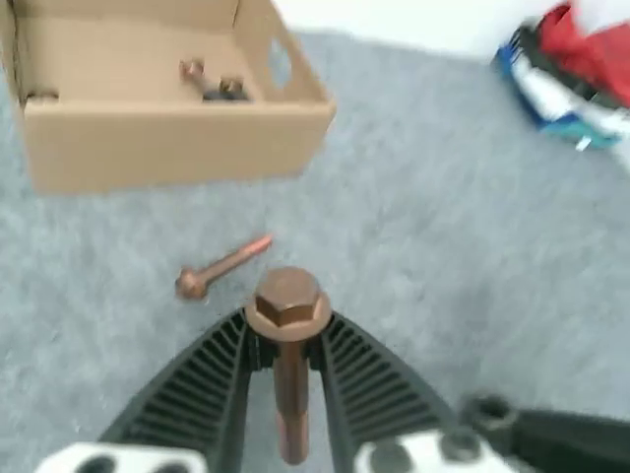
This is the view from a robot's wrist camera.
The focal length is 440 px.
Q1. Find the depth of the bolt seen at (287, 301).
[a] 4 inches
[b] 3 inches
A1. [a] 4 inches

Q2. The bolt seen at (287, 301) and the spot at (581, 31): distance?
[a] 26 inches
[b] 49 inches
A2. [a] 26 inches

Q3. What distance separates the spot at (27, 270) from the camera?
[a] 10 inches
[b] 5 inches
A3. [a] 10 inches

